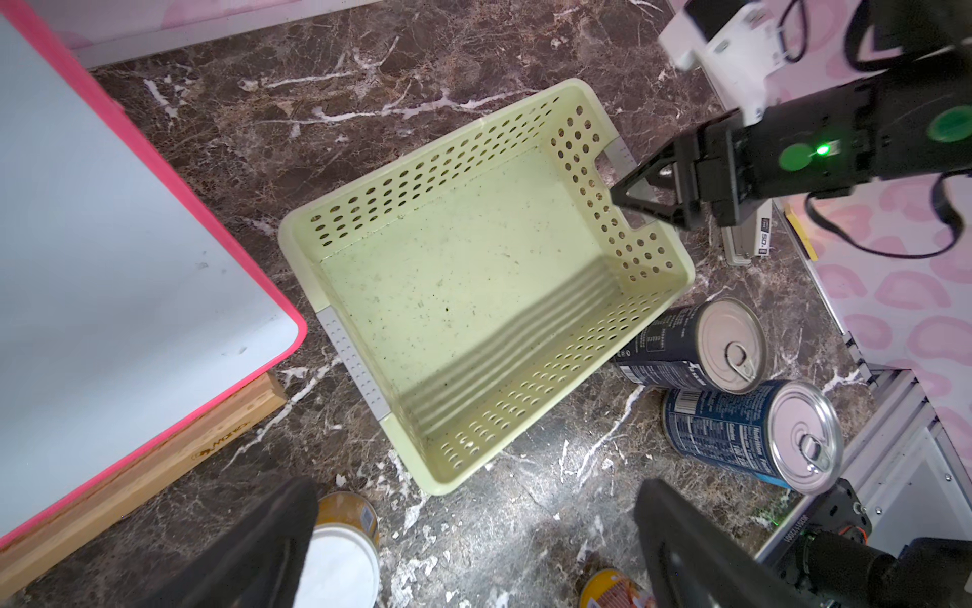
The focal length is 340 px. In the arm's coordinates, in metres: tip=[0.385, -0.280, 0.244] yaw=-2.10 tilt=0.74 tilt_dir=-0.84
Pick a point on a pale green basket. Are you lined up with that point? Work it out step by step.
Pale green basket: pixel (463, 295)
Spot straight below the gripper: (410, 421)
Gap right in the picture ≈ 0.047 m
Gap up in the picture ≈ 0.111 m
Picture right, in the arm's axes = (cos(yaw), sin(yaw)) = (cos(-2.10), sin(-2.10)) = (-0.505, -0.863)
Picture up, in the arm's axes = (-sin(yaw), cos(yaw)) = (0.863, -0.505)
Move = gap right · picture right + gap up · picture up = 0.047 · (-0.505, -0.863) + 0.111 · (0.863, -0.505) = (0.072, -0.097) m
Goal = tip + move = (0.385, -0.280) + (0.072, -0.097) = (0.457, -0.377) m
Length of the move = √(0.072² + (-0.097)²) = 0.121 m
Lined up (within 0.02 m)? 0.121 ≥ 0.02, so no
